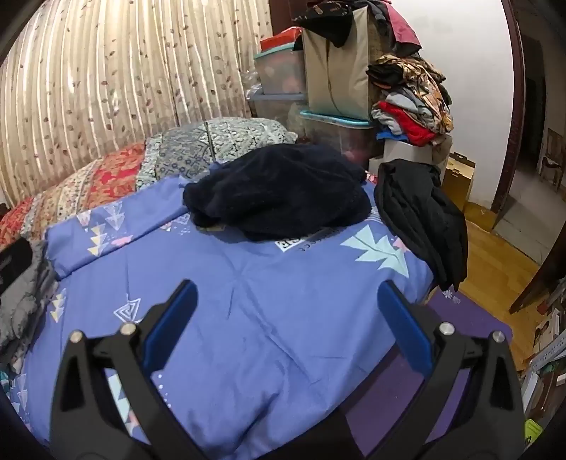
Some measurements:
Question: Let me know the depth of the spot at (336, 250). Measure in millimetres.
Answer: 421 millimetres

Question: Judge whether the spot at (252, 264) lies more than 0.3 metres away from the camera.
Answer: yes

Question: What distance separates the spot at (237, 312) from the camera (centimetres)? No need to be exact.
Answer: 34 centimetres

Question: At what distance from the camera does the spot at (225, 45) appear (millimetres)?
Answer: 1099 millimetres

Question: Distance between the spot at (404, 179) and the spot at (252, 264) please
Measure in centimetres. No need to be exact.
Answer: 40 centimetres

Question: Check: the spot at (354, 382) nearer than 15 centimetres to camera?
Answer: no

